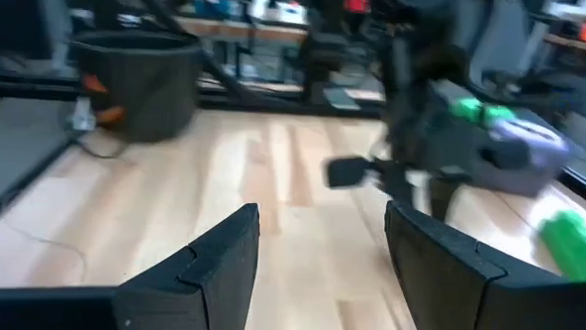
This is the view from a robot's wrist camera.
Does the surface at column 432, row 82 lie beyond 0.17 m of the camera? Yes.
What's the straight distance from the surface at column 146, row 40 over to the surface at column 432, row 82? Reply in plain English. The estimated distance from the surface at column 432, row 82 to the surface at column 146, row 40 is 0.433 m.
Find the distance between the surface at column 37, row 275 and the camera. Reply in plain English. The surface at column 37, row 275 has a depth from the camera of 0.269 m.
farther from camera: the surface at column 236, row 178 than the surface at column 579, row 137? No.
